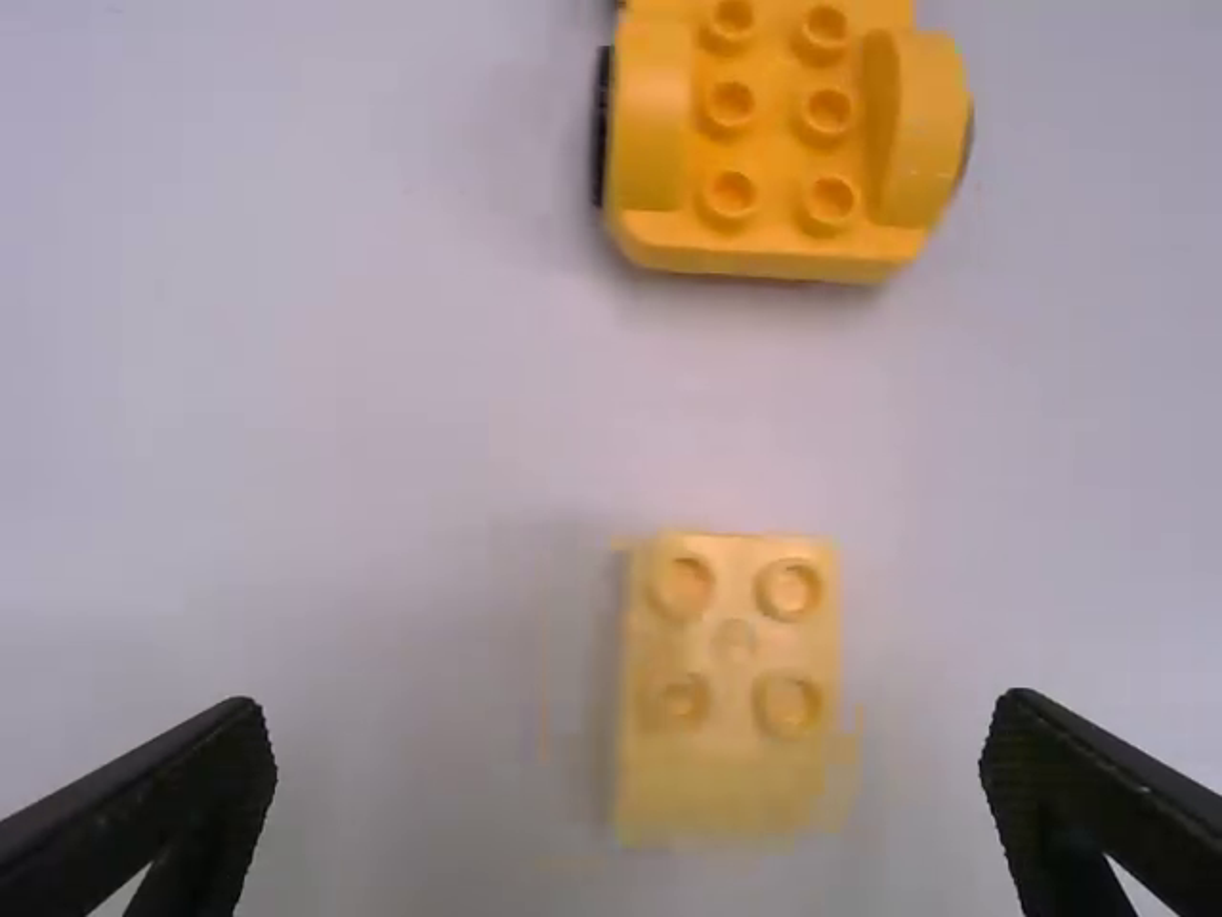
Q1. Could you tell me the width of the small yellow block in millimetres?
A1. Around 31 millimeters.

